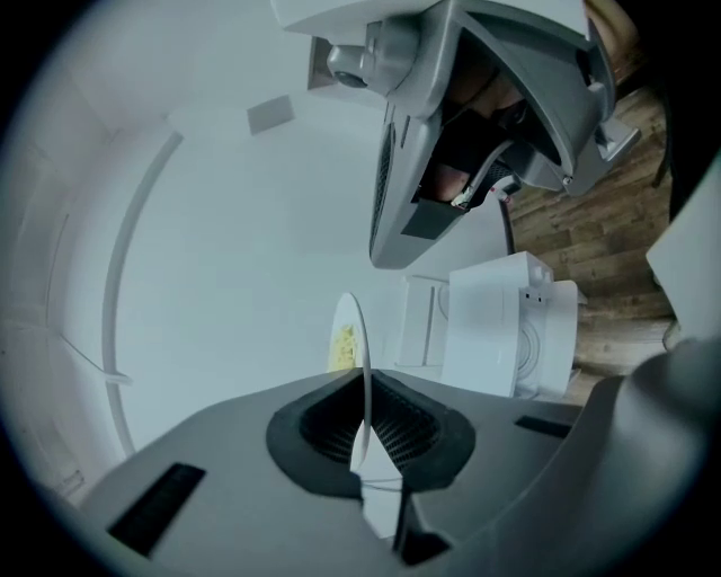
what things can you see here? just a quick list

two grey gripper devices, a white plate-like item, yellow bits, a white boxy appliance, a white surface, wood-look floor

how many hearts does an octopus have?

three hearts

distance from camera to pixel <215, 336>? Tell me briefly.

47.1 cm, roughly.

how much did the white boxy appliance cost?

can't tell its price from a photo.

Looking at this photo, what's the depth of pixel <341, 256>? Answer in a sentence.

I'd say 60.9 cm.

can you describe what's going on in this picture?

it's a fisheye view looking down at a white surface, with a grey gripper along the bottom holding a thin white plate-like item with something yellow by it. another grey gripper device reaches in from the top, and a hand is partly visible inside it. a white boxy appliance sits on the right, with wood-look flooring beyond it.

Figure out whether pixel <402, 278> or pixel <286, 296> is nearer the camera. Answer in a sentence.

It's pixel <286, 296>.

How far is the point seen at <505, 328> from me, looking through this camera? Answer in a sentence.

That's 39.0 cm.

